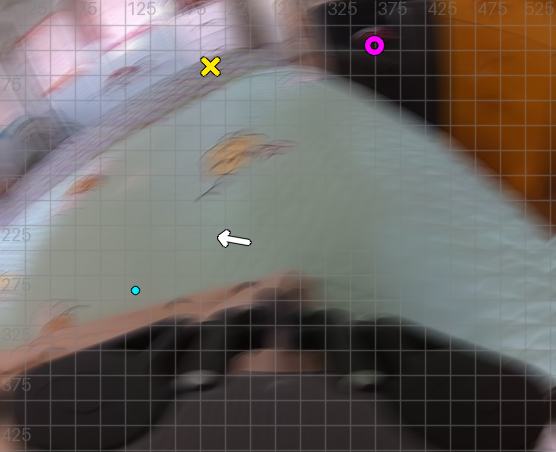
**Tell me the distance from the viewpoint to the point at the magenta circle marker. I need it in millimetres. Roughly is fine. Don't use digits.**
nine hundred twenty-eight millimetres

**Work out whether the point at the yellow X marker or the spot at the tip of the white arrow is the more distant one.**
the point at the yellow X marker

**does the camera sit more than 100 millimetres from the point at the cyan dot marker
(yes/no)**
yes

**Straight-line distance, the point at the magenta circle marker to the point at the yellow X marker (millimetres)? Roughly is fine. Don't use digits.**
six hundred fifty-six millimetres

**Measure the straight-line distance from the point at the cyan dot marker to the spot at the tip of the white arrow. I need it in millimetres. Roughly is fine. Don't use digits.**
ninety-three millimetres

